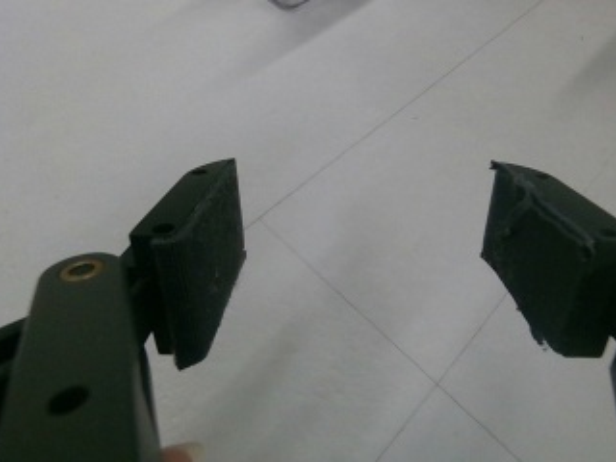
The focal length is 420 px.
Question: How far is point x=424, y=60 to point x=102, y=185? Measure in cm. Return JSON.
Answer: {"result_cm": 17.5}

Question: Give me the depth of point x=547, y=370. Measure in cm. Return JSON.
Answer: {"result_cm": 14.5}

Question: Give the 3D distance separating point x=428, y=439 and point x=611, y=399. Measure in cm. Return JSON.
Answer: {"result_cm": 6.9}

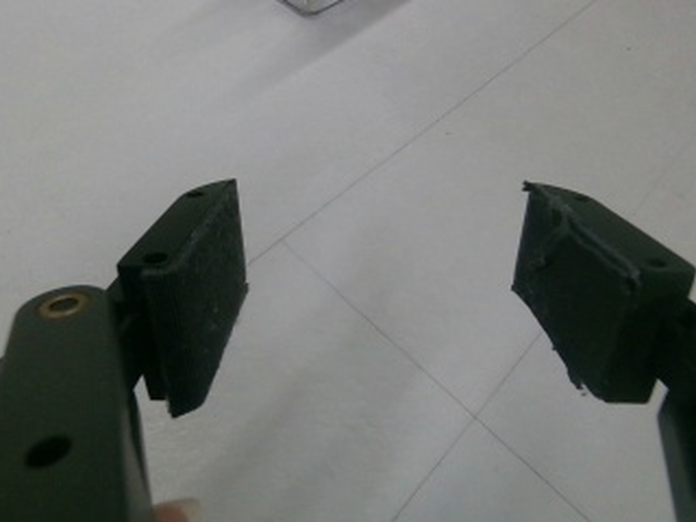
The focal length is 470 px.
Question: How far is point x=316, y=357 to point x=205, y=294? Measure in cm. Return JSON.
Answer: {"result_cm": 7.5}

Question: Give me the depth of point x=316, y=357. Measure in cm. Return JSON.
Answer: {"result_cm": 15.8}

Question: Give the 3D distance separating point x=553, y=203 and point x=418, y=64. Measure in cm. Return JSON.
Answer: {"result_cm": 16.8}

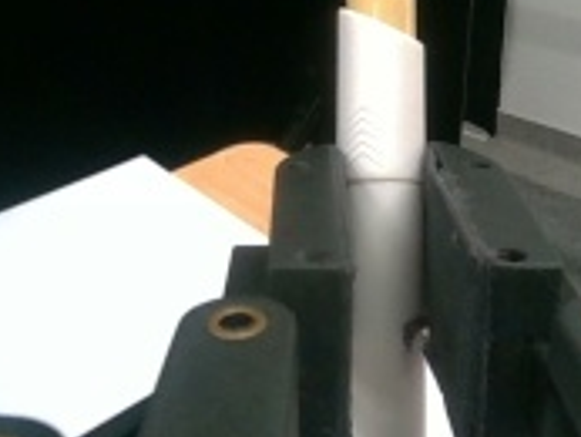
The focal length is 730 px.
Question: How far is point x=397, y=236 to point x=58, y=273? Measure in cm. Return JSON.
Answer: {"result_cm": 35.7}

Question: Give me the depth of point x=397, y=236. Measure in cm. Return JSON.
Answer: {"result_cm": 9.4}

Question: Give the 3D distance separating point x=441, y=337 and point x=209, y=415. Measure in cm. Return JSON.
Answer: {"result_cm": 3.8}

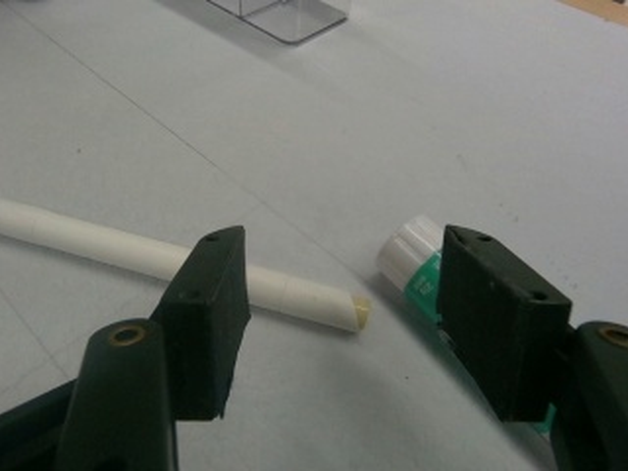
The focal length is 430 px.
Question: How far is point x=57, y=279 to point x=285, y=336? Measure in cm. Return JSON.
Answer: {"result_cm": 8.3}

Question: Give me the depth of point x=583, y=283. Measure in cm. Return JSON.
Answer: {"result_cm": 16.8}

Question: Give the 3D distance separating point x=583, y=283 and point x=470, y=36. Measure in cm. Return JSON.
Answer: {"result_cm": 18.4}

